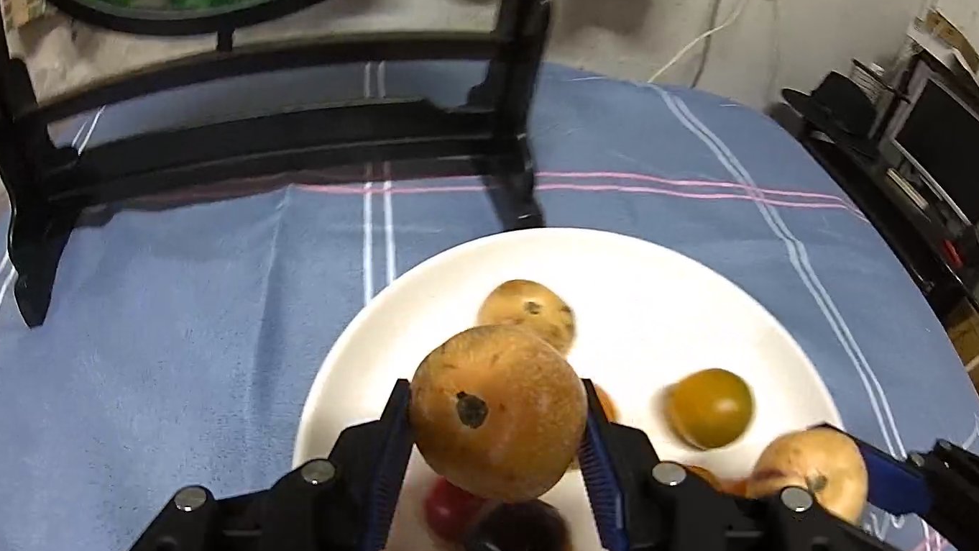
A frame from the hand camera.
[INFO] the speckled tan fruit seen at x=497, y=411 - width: 4 centimetres.
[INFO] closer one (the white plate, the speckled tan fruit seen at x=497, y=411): The speckled tan fruit.
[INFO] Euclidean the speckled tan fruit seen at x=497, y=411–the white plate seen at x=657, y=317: 16 centimetres.
